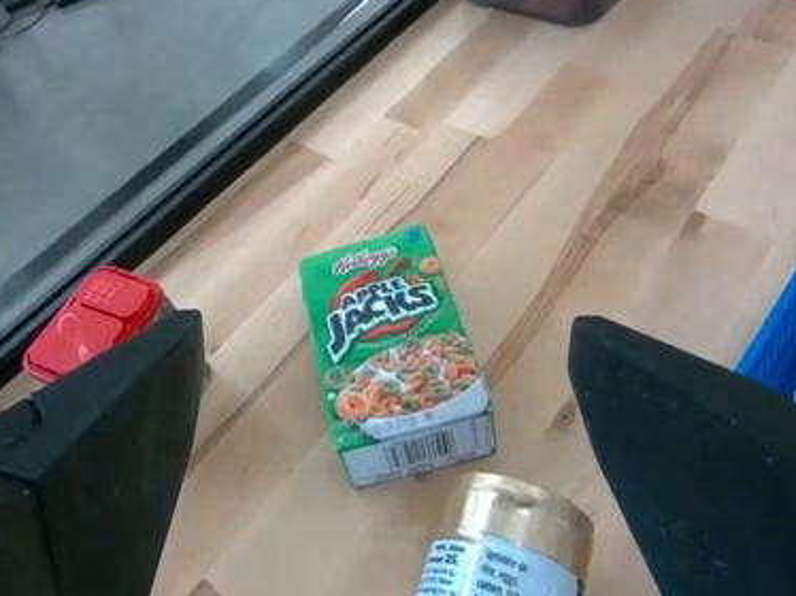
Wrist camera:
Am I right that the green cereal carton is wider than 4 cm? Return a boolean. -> True
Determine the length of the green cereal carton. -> About 12.4 cm
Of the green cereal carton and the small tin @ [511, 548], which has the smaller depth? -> The small tin
